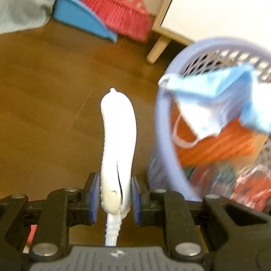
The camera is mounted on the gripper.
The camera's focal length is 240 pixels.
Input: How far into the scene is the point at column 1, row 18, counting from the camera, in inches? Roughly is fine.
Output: 22
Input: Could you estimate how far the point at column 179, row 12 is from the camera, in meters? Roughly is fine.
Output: 0.61
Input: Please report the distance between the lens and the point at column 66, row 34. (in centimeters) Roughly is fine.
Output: 70
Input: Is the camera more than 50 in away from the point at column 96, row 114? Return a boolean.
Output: False
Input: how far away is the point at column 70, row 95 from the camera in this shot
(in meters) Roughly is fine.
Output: 0.51
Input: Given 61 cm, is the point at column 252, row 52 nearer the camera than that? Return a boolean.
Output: True
